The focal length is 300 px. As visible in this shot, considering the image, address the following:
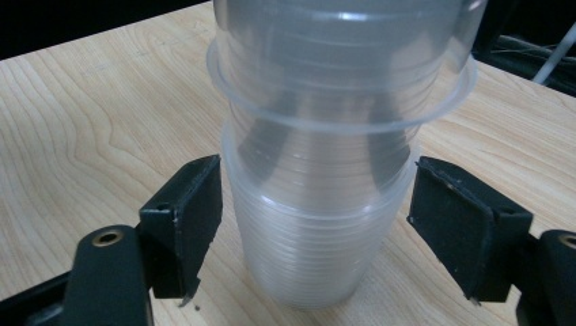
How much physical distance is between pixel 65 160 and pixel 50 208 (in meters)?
0.042

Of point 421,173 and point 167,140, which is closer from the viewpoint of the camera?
point 421,173

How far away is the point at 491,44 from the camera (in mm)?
1304

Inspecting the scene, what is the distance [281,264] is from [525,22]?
1897 mm

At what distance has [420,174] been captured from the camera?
94 mm

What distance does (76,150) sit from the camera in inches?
8.83

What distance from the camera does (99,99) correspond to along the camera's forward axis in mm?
267

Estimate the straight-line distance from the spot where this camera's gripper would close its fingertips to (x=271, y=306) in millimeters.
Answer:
82

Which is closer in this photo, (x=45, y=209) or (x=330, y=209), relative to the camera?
(x=330, y=209)

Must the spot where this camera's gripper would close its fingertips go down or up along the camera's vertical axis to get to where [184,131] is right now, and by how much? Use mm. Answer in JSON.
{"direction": "up", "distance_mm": 32}

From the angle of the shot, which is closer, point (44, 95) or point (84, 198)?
point (84, 198)

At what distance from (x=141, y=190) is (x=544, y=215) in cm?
27.1

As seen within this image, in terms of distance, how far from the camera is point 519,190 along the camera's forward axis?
0.686 ft

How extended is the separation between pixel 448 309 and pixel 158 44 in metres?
0.368

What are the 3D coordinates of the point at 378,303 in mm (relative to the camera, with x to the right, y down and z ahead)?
(48, 75, 156)

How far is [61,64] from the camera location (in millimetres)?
304

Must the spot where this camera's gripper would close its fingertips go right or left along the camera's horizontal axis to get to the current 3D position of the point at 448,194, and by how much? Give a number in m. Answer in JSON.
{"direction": "right", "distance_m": 0.035}

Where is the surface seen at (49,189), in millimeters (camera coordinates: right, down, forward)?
(-162, 18, 199)

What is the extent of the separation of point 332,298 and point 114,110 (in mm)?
235

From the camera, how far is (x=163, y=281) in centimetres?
7.0

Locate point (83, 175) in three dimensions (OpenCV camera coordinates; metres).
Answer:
(-0.145, 0.009, 0.208)

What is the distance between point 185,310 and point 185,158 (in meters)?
0.109

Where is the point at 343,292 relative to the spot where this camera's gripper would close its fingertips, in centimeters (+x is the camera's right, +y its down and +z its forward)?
(1.8, 5.6, 2.9)

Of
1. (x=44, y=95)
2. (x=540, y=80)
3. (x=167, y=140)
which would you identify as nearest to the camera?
(x=167, y=140)

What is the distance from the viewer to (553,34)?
131.1cm

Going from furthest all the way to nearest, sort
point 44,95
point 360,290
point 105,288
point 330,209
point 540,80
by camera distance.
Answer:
point 540,80
point 44,95
point 360,290
point 330,209
point 105,288

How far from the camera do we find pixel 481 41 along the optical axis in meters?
1.352
